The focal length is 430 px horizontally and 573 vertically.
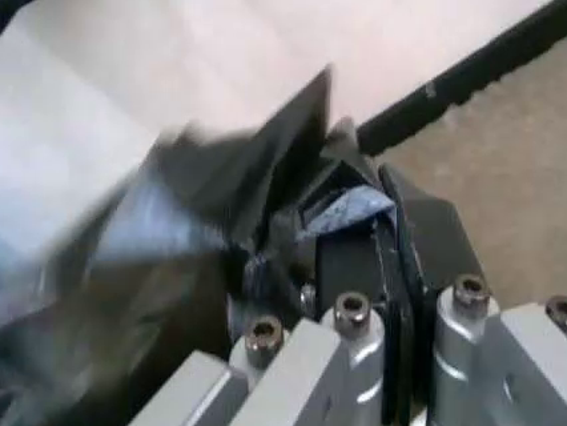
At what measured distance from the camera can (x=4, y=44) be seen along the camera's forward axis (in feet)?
1.62

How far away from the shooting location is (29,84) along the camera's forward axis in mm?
529

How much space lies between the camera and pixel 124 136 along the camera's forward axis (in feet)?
1.93

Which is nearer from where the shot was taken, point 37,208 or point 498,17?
point 498,17

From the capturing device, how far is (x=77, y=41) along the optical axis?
1.624 feet

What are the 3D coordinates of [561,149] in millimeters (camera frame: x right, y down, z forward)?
(315, -53, 458)

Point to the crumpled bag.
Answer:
(183, 252)

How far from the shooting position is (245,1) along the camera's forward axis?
470 millimetres

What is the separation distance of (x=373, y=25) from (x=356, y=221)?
16.46 inches

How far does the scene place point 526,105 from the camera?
49.9 centimetres

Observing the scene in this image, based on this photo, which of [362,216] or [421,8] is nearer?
[362,216]

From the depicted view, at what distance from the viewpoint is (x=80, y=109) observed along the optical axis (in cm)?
55.6

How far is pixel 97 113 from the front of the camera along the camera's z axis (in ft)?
1.84

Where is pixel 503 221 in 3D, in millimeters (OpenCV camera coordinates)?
(253, 8, 474)

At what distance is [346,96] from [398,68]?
0.07 m

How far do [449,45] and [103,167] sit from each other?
1.568ft

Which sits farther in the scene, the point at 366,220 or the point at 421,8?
the point at 421,8

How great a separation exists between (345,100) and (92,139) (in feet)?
1.09
